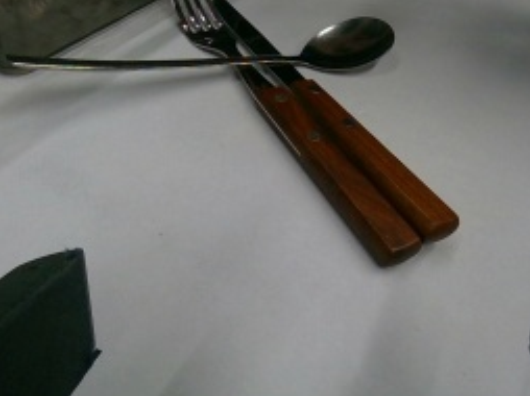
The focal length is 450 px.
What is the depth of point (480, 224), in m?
0.179
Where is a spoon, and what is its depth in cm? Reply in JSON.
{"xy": [349, 44], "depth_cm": 23.0}
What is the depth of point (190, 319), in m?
0.136
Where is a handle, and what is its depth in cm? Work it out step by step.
Pixel: (382, 230)
Endpoints: (318, 185), (349, 160)
Span in the image = √((349 − 318)² + (185 − 160)²) = 40 px
Physical span ≈ 1.5 cm
Distance = focal length × physical span / span in the image = 450 × 1.5 / 40 = 16.9 cm
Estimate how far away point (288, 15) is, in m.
0.268
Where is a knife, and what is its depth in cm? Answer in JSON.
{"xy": [422, 209], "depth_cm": 15.7}
